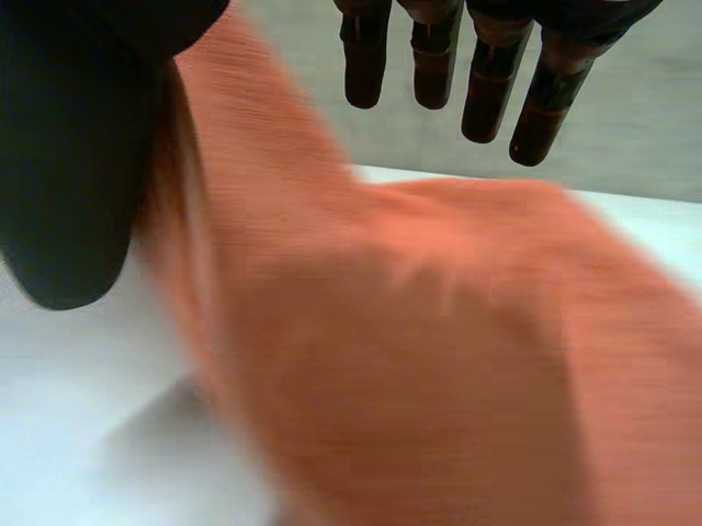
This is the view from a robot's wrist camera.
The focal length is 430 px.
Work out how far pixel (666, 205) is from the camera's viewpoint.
508 millimeters.
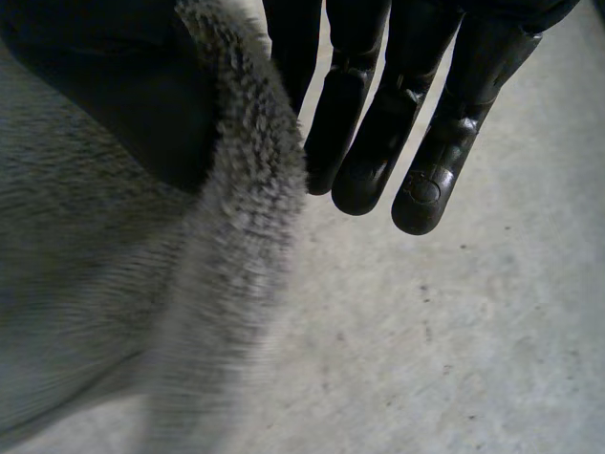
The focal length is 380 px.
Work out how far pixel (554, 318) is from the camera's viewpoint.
799 millimeters.
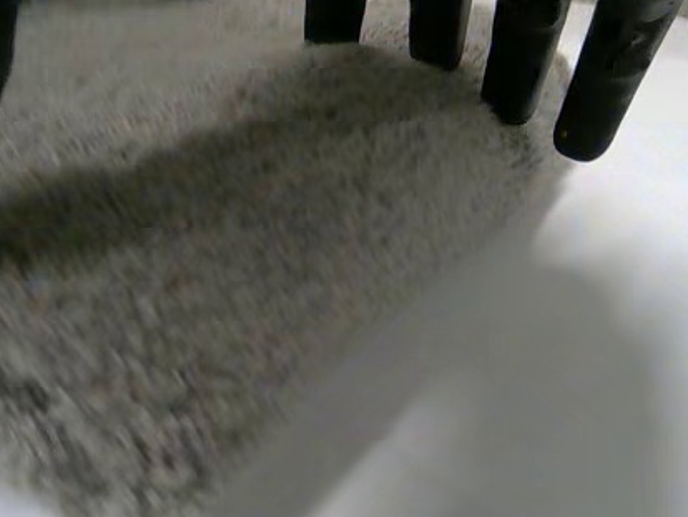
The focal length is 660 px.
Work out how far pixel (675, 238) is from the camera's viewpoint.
206 millimeters.
